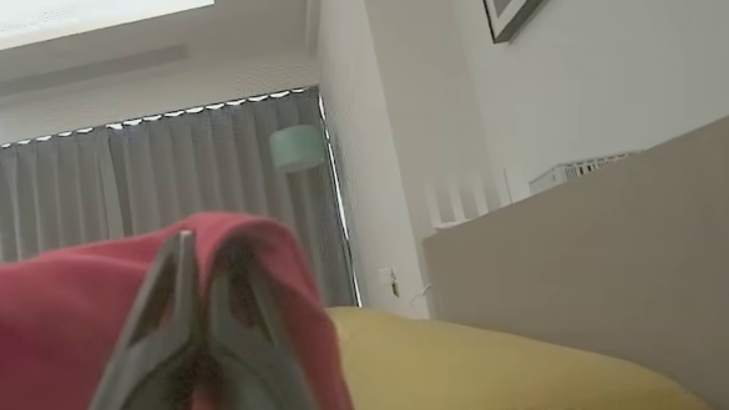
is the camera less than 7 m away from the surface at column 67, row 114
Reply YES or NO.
YES

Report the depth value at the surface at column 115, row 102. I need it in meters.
3.86

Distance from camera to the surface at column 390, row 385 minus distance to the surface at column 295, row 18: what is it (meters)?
-2.70

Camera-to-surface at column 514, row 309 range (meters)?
1.28

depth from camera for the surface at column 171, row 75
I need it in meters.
3.94

